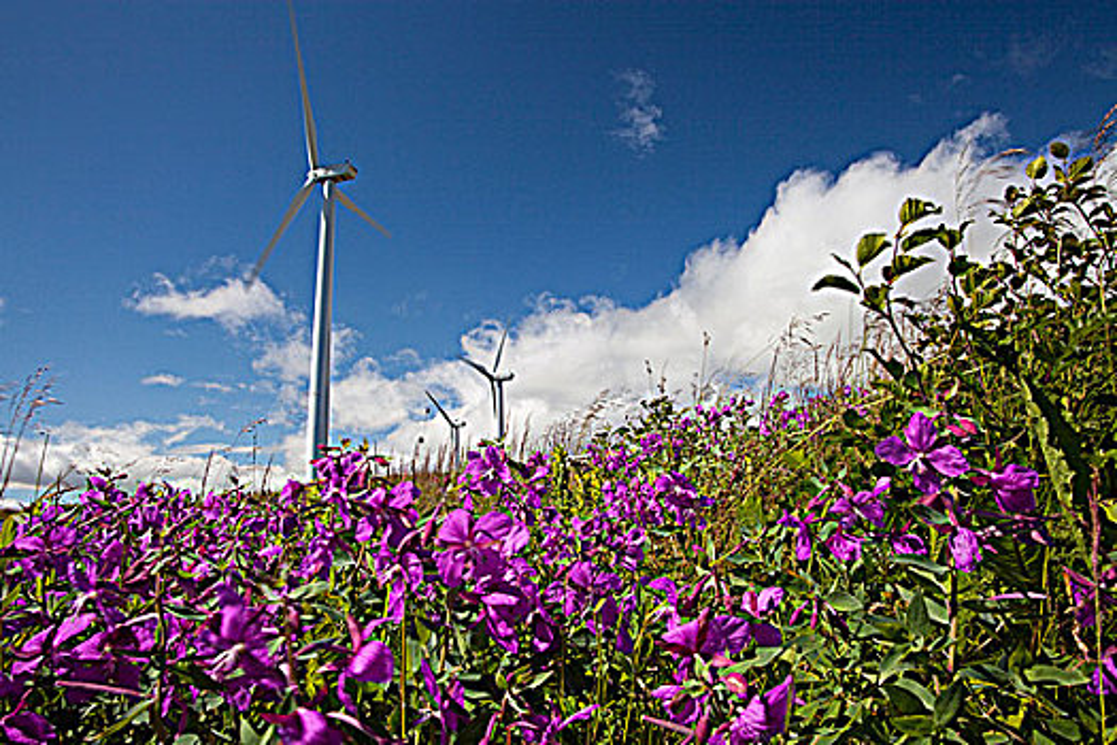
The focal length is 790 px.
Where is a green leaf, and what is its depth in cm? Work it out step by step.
Location: (1058, 450)
Edges: (1028, 375), (1086, 554)
Span in the image = √((1086 - 1028)² + (554 - 375)²) = 188 px
True span ≈ 11.6 cm
Depth = focal length × true span / span in the image = 790 × 11.6 / 188 = 48.7 cm
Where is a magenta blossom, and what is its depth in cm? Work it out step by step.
Location: (922, 454)
Edges: (890, 437), (958, 475)
Span in the image = √((958 - 890)² + (475 - 437)²) = 78 px
True span ≈ 4.3 cm
Depth = focal length × true span / span in the image = 790 × 4.3 / 78 = 43.6 cm
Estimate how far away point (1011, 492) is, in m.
0.428
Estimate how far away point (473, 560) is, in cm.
38.6
